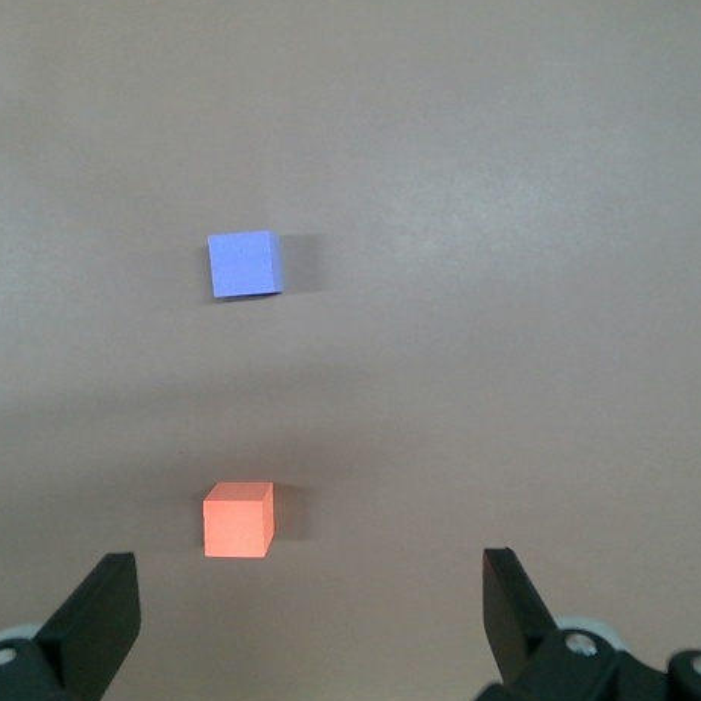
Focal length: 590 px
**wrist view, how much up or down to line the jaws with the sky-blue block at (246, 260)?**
9.6 centimetres up.

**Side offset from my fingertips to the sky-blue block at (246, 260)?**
8.4 centimetres to the left.

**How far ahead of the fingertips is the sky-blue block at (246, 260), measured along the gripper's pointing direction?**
Roughly 41.4 centimetres.

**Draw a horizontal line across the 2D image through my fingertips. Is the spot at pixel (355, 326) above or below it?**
Above.

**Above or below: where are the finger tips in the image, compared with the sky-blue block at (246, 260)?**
Below.

